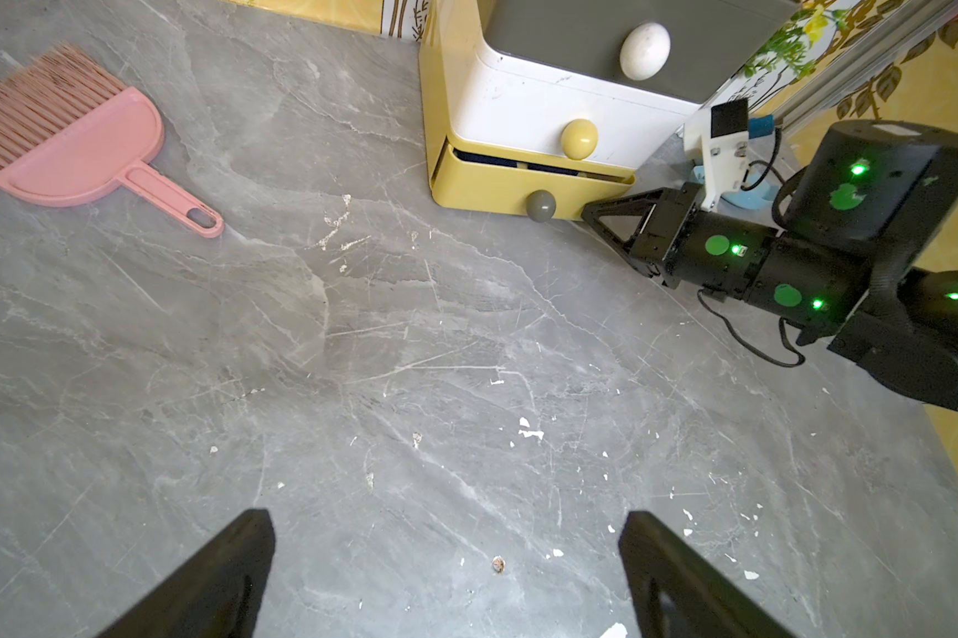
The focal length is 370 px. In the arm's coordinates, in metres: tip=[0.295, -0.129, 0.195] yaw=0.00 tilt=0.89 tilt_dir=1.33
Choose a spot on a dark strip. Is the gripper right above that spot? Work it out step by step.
Dark strip: pixel (482, 158)
Spot straight below the gripper: (364, 501)
Gap right in the image ≈ 0.082 m
Gap up in the image ≈ 0.271 m
Image right, in the arm's axes = (cos(yaw), sin(yaw)) = (cos(0.00), sin(0.00)) = (1.000, 0.000)
Image up, in the arm's axes = (-sin(yaw), cos(yaw)) = (0.000, 1.000)
Move = gap right × image right + gap up × image up = 0.082 × (1.000, 0.000) + 0.271 × (0.000, 1.000) = (0.082, 0.271) m
Goal = tip + move = (0.295, -0.129) + (0.082, 0.271) = (0.377, 0.142) m
Distance to move = √(0.082² + 0.271²) = 0.283 m
Lined up (within 0.02 m)? 0.283 ≥ 0.02, so no
